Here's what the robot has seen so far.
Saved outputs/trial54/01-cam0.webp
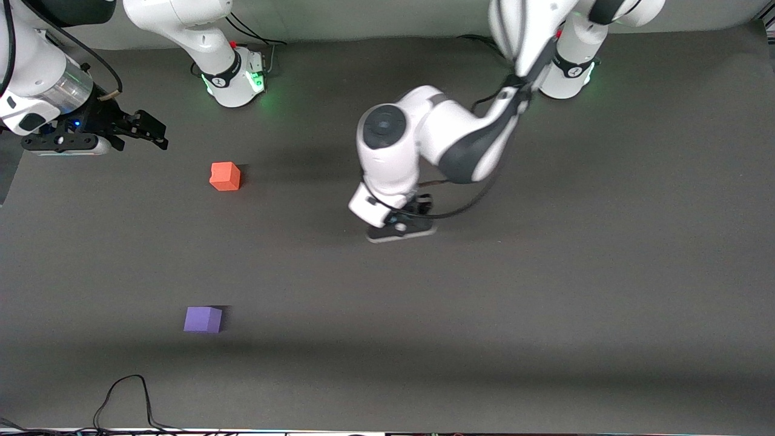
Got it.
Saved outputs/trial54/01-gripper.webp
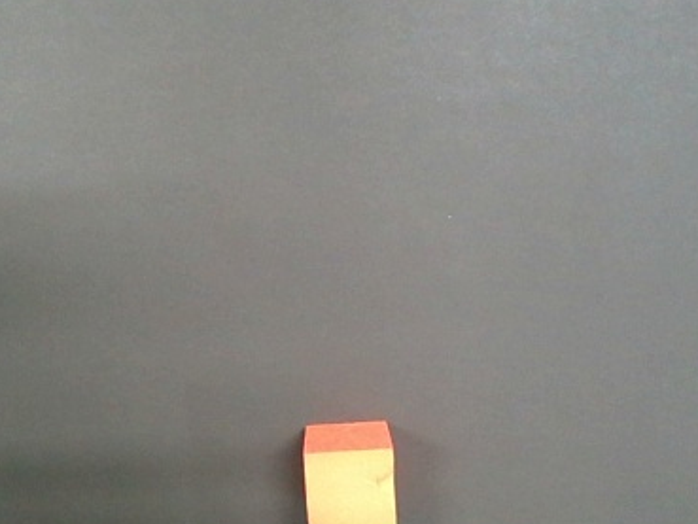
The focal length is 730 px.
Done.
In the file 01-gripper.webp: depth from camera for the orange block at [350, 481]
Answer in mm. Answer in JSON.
{"result_mm": 483}
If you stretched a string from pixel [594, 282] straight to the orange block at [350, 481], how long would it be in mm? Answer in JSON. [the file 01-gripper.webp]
{"result_mm": 225}
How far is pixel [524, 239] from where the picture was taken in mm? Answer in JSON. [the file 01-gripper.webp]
{"result_mm": 533}
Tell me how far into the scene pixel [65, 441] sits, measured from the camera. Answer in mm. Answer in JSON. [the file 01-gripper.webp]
{"result_mm": 533}
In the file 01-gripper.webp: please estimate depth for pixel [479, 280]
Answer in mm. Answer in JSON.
{"result_mm": 534}
